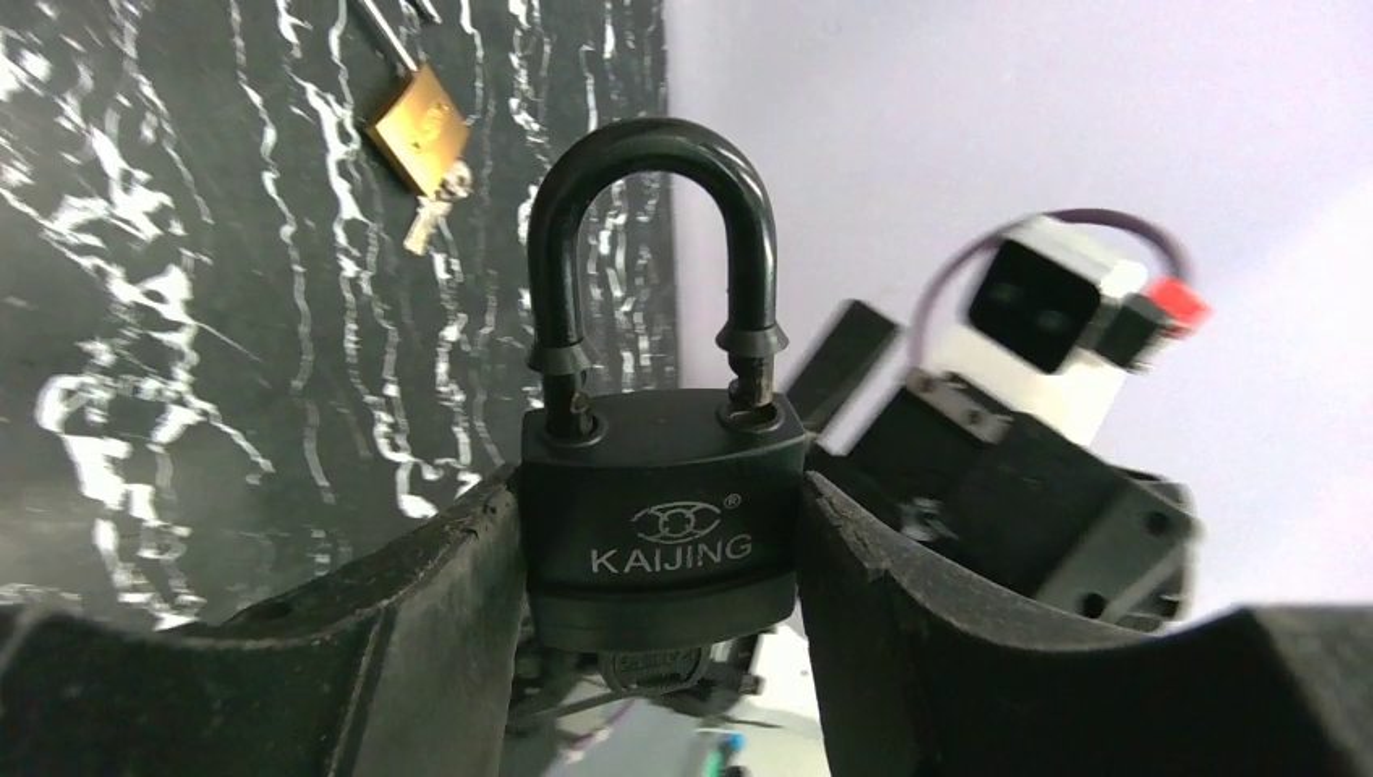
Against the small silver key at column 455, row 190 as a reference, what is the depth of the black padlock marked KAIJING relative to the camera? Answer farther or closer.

Closer.

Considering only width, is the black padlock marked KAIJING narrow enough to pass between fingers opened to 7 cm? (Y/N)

Y.

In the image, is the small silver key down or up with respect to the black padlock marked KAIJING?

Up.

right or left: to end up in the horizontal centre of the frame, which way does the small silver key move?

Right.

